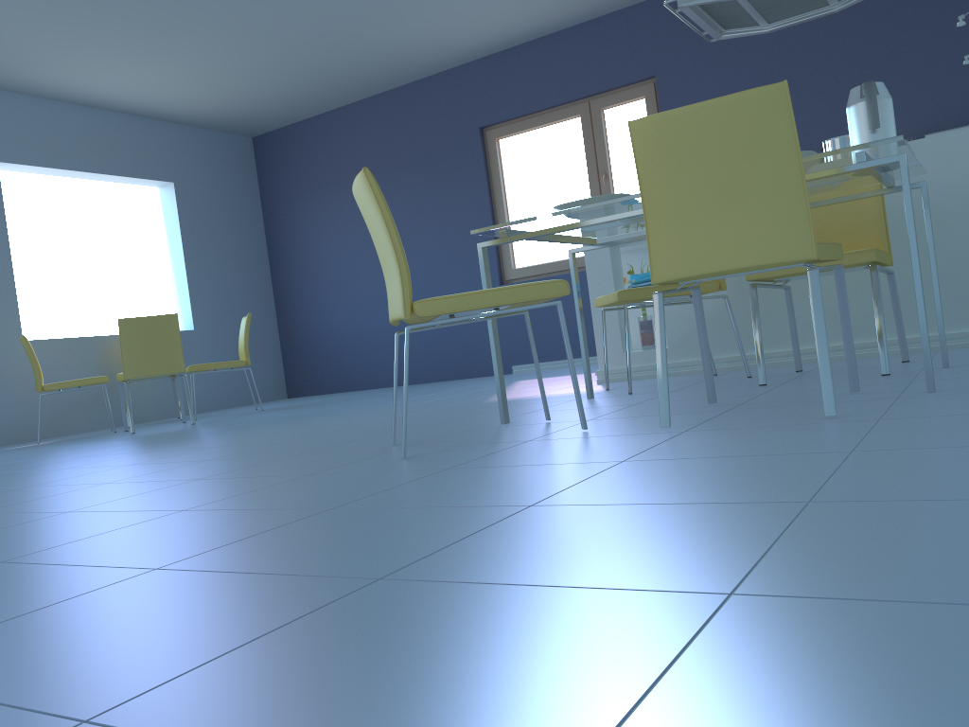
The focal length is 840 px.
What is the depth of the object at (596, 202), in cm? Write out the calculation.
Edge pixels: (554, 209), (637, 194)
True span ~ 24.6 cm
Span in the image = sqrt((637 - 554)**2 + (209 - 194)**2) = 84 px
Distance = focal length * true span / span in the image = 840 * 24.6 / 84 = 246.0 cm
